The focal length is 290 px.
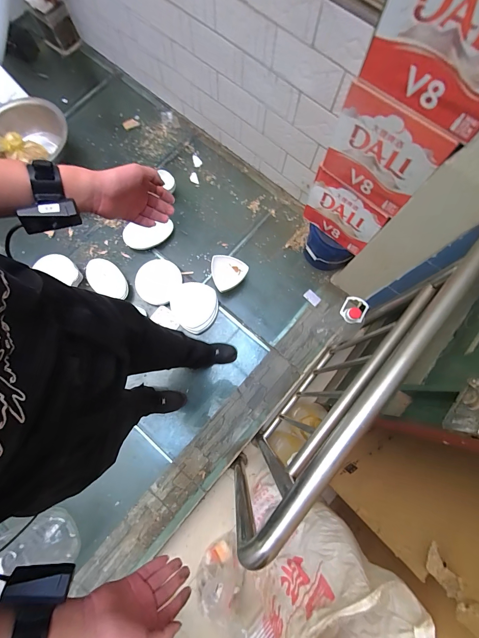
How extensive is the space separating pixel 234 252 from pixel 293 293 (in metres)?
0.378

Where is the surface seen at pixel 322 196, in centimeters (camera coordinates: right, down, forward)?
(31.5, -46.4, 111.7)

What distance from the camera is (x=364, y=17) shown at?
2.734 ft

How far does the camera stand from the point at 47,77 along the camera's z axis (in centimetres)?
184.5

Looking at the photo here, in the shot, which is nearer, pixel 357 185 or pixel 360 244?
pixel 357 185

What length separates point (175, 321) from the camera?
1.438m

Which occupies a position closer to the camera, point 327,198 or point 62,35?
point 327,198

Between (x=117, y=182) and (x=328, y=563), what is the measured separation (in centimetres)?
110.8

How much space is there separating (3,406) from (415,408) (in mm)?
909

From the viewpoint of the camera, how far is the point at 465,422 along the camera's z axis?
1.651ft

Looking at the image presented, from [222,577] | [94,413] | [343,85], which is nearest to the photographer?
[94,413]

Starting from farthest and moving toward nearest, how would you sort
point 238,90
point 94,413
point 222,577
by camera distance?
point 238,90, point 222,577, point 94,413

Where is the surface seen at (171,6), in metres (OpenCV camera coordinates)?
(-0.280, -1.279, 1.207)

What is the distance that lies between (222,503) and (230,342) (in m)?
0.770

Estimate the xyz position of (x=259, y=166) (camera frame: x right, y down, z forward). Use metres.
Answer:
(0.107, -0.845, 1.629)

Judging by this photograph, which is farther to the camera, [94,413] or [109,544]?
[109,544]

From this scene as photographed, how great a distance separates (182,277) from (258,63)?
91.8 cm

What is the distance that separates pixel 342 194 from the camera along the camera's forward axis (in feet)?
3.428

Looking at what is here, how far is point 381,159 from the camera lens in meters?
0.823

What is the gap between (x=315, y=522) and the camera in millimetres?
989

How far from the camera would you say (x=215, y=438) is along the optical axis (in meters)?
1.309

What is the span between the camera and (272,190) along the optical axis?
161.8 cm

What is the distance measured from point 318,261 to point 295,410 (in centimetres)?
71.6
